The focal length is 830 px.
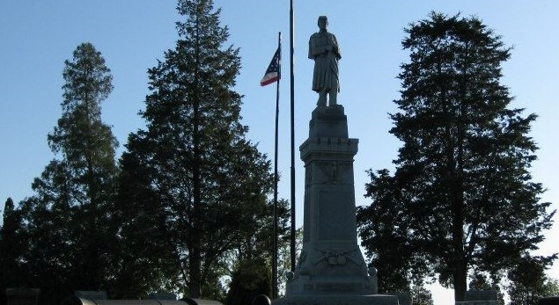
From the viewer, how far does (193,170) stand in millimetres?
37232

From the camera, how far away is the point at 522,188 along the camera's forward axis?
116 feet

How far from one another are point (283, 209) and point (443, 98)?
9.19m

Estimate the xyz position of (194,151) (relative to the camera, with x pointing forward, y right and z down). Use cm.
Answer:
(3741, -378, -4)

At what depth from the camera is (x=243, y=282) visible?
3832 cm

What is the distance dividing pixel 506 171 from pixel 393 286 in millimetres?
7017

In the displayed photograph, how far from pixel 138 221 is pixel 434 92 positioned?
14321 millimetres

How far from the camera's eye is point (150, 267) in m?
37.3

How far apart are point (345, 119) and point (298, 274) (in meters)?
4.47

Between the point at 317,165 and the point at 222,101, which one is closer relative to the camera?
the point at 317,165

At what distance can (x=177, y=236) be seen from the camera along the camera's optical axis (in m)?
36.8

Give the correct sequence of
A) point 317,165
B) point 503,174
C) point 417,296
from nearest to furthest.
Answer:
point 317,165 → point 503,174 → point 417,296

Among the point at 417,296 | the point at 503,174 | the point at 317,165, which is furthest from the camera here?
the point at 417,296

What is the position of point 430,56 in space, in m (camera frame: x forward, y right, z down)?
(37.72, 6.90, -4.40)

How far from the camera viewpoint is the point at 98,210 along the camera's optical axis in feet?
136

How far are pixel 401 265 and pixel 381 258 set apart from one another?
0.92 metres

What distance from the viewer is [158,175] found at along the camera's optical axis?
37.2 meters

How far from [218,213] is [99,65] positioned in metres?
13.6

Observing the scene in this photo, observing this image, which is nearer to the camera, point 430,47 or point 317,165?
point 317,165

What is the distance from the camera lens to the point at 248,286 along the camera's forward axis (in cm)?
3850

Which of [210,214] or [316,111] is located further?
[210,214]

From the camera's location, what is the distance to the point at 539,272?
34891 millimetres

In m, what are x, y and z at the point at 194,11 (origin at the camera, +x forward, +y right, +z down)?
(40.41, -4.09, -6.83)
